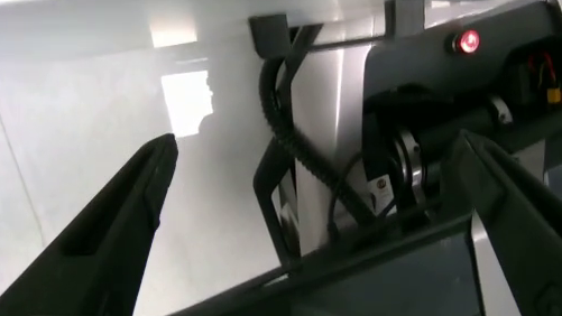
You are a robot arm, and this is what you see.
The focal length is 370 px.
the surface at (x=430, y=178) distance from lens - 47.7 centimeters
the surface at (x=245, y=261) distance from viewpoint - 68.3 centimeters
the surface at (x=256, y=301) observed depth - 19.6 centimeters
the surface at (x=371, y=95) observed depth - 40.9 centimeters
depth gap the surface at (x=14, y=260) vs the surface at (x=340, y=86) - 21.2 centimeters
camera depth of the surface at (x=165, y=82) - 55.8 centimeters
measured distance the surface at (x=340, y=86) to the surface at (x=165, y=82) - 29.2 centimeters
